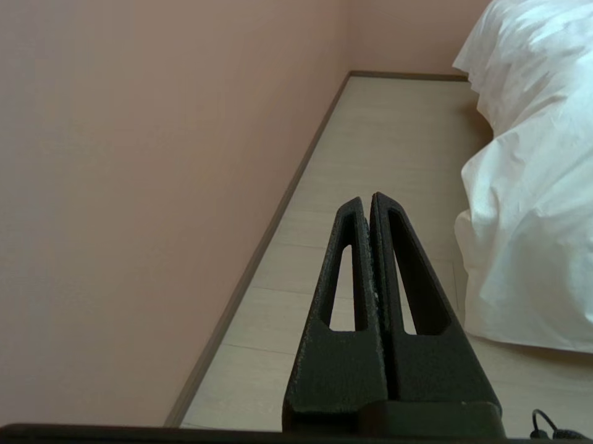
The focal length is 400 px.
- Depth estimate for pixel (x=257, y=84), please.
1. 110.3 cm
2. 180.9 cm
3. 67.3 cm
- 1
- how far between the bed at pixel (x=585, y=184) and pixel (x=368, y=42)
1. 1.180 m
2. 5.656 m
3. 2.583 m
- 3
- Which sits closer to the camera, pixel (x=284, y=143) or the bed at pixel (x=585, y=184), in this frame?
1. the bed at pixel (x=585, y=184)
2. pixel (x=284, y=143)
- 1
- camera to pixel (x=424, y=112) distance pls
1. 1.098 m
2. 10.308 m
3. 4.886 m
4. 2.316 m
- 4
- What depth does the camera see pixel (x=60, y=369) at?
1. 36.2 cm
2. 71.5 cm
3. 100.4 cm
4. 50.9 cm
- 4
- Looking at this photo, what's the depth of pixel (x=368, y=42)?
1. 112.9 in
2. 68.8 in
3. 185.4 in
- 1
